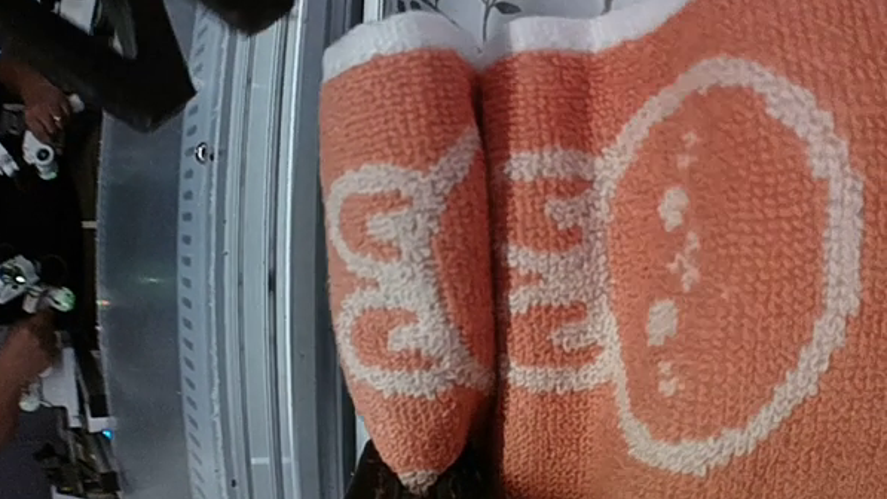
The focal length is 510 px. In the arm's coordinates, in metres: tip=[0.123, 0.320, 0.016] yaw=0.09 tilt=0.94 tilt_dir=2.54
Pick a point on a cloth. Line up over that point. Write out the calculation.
Cloth: at (687, 141)
Going straight down, the gripper lands at: (421, 457)
Offset right in the image ~ 0.053 m
Offset up in the image ~ 0.055 m
Image right, in the arm's axes = (cos(yaw), sin(yaw)) = (cos(0.09), sin(0.09)) = (0.996, 0.090)
Image up, in the arm's axes = (-sin(yaw), cos(yaw)) = (-0.090, 0.996)
Move = offset right * image right + offset up * image up = 0.053 * (0.996, 0.090) + 0.055 * (-0.090, 0.996) = (0.048, 0.060) m
Goal = tip + move = (0.123, 0.320) + (0.048, 0.060) = (0.171, 0.380) m
Distance to move = sqrt(0.048**2 + 0.060**2) = 0.077 m
Lined up before moving (within 0.02 m)? 0.077 >= 0.02, so no
